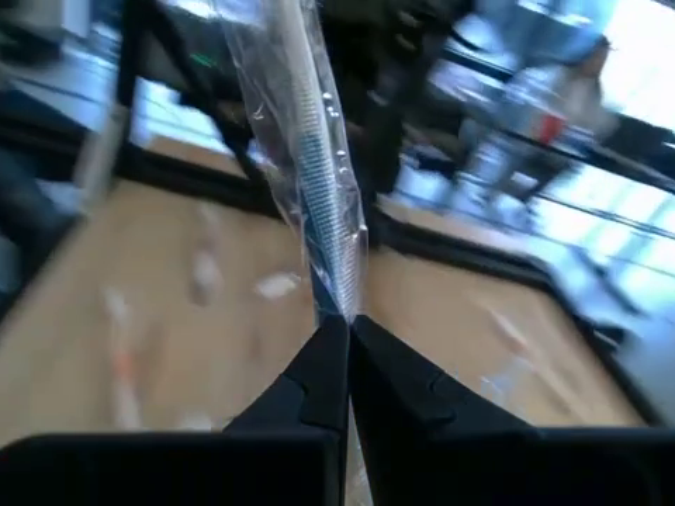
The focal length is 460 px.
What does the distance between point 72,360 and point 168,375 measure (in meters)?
0.080

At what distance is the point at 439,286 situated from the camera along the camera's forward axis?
0.696 metres

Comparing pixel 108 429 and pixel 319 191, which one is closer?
pixel 319 191

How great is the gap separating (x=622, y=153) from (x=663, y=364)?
1189 mm

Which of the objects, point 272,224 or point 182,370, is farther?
point 272,224

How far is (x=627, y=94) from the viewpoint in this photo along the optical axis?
3.629 meters

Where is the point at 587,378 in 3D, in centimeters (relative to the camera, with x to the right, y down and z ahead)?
(33.8, 17.1, 63.7)

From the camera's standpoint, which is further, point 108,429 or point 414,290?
point 414,290

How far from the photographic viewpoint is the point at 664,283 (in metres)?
3.617

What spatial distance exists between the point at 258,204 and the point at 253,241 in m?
0.081

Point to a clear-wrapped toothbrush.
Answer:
[308,156]

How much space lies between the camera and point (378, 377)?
75mm

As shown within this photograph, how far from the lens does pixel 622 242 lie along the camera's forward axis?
3.934m

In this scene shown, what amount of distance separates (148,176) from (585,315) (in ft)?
2.306

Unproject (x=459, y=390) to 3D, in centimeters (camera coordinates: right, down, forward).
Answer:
(1.8, 2.1, 6.9)

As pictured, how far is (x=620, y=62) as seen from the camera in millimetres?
3507

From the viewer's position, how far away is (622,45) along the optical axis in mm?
3440

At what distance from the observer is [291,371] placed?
7.4 cm
